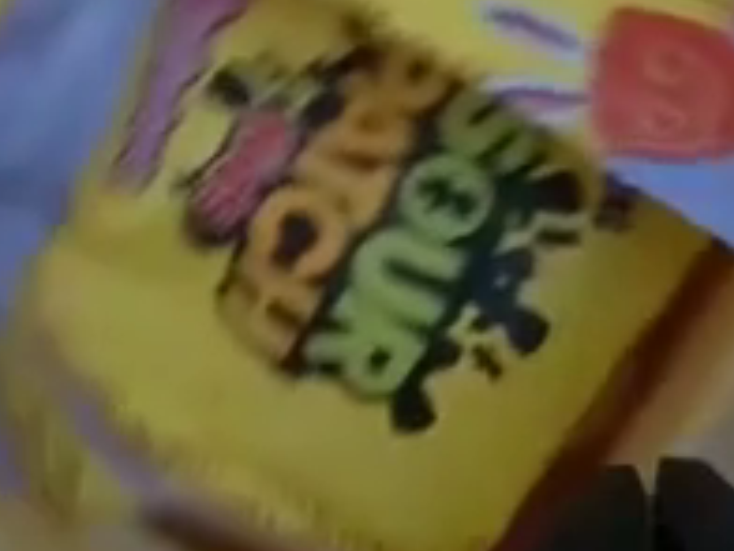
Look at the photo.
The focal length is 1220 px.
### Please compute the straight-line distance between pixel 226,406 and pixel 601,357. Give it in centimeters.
That's roughly 3.9 centimeters.

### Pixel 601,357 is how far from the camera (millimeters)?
That's 126 millimeters.

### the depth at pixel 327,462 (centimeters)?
12.8 centimeters from the camera.

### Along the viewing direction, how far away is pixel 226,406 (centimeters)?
Pixel 226,406 sits about 12.9 centimeters away.

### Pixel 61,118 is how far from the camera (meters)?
It's about 0.131 meters away.

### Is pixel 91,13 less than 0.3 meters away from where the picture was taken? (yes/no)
Yes.

